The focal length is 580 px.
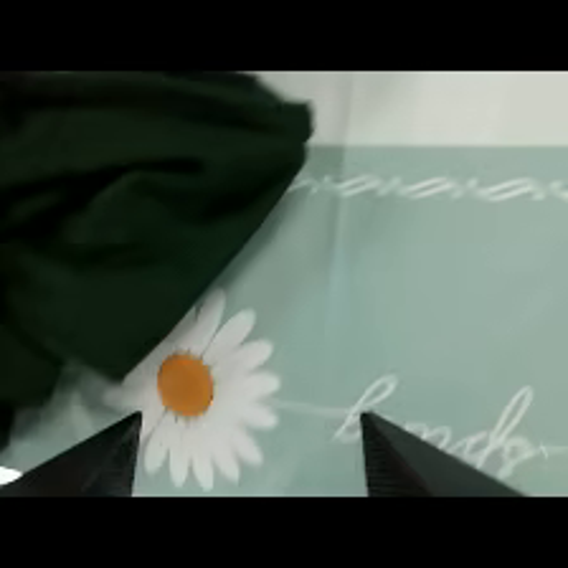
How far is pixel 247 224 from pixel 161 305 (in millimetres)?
65

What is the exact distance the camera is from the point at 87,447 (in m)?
0.162

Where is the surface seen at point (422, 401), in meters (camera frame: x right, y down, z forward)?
(0.091, 0.045, 0.302)

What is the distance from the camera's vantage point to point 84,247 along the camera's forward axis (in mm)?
315

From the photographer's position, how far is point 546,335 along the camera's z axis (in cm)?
27.4

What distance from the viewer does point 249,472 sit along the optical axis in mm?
349

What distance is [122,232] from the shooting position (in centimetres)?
30.6

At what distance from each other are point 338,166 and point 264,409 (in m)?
0.143

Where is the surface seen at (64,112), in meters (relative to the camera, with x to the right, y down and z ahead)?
(-0.103, -0.115, 0.331)

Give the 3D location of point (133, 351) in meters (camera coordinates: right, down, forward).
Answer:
(-0.064, 0.020, 0.329)

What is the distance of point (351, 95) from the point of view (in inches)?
11.59

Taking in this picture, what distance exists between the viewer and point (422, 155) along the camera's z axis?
28.5cm

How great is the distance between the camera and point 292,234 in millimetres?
317

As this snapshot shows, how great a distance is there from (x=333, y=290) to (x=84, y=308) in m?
0.138

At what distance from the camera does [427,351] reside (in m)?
0.298

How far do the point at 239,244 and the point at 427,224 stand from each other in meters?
0.098

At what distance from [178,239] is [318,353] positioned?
99mm

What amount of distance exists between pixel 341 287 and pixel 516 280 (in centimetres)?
8.5
